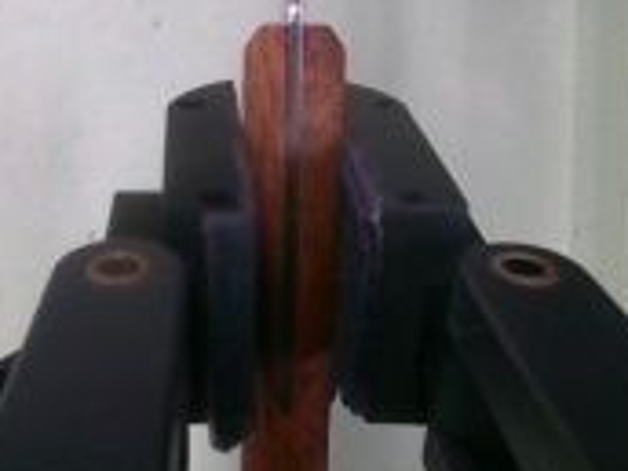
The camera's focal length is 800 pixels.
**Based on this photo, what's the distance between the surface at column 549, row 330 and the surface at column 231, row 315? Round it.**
Roughly 3 centimetres

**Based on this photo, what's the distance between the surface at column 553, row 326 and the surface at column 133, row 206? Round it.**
Roughly 5 centimetres

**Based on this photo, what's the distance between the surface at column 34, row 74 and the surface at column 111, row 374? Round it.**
Roughly 12 centimetres

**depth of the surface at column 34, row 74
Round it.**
Roughly 17 centimetres

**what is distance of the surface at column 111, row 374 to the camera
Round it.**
Roughly 6 centimetres

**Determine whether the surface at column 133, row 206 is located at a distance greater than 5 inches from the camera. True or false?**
False

